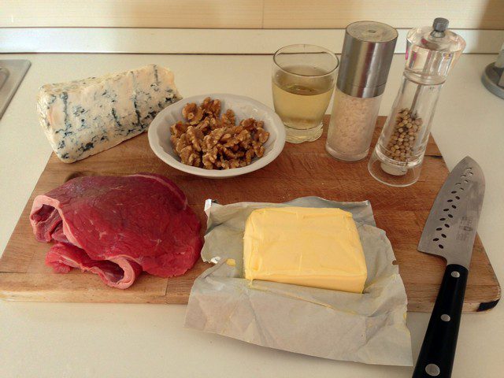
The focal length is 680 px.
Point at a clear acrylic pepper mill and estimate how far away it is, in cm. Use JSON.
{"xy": [415, 103], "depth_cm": 66.8}
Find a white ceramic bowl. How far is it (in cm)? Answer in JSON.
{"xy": [240, 112], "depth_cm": 73.7}
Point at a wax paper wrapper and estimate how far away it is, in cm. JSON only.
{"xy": [300, 304], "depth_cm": 56.9}
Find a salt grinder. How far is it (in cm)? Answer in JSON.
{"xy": [360, 87], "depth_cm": 66.3}
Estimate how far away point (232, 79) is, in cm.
87.5
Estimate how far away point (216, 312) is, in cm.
57.2
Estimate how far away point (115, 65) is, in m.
0.888
